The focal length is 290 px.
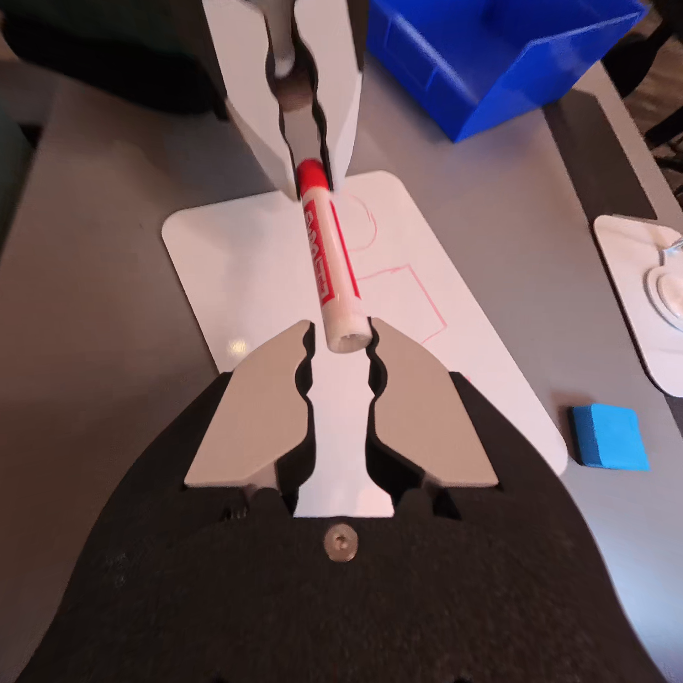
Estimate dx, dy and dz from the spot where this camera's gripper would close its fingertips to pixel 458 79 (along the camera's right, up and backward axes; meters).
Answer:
(0.121, 0.262, -0.152)

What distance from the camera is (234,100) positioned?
0.143 m

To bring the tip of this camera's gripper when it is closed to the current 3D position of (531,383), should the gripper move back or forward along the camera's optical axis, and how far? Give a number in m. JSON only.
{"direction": "forward", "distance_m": 0.113}

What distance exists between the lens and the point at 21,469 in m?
0.158

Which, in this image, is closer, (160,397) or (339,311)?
(339,311)

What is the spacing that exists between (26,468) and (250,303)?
0.515 feet

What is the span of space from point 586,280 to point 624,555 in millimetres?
259

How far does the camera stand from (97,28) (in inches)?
8.54

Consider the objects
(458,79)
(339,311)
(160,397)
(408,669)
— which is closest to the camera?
(408,669)

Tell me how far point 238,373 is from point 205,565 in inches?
2.17

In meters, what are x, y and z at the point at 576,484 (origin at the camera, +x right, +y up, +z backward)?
(0.193, -0.118, -0.236)

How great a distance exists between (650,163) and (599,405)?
0.464 m

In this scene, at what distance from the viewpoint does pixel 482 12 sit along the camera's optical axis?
1.491ft

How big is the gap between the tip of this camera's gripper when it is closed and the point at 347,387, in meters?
0.083

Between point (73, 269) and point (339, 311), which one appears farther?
point (73, 269)

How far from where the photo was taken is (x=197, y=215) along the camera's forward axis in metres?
0.232

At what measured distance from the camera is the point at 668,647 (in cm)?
21.2

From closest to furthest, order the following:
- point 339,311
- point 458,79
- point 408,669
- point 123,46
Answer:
1. point 408,669
2. point 339,311
3. point 123,46
4. point 458,79

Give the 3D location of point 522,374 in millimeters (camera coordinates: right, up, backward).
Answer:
(162, -30, -257)

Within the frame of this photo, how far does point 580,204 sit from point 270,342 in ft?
1.485

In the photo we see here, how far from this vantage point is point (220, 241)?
0.752ft

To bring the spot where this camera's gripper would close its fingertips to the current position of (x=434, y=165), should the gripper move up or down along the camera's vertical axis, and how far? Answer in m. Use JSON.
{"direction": "up", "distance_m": 0.190}

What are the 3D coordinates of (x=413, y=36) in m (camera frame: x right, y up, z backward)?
(0.076, 0.323, -0.303)

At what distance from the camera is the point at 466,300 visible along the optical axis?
270 millimetres

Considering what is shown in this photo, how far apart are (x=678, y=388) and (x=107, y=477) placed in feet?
1.639

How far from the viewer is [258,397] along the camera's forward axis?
3.34 inches

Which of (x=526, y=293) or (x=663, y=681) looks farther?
(x=526, y=293)
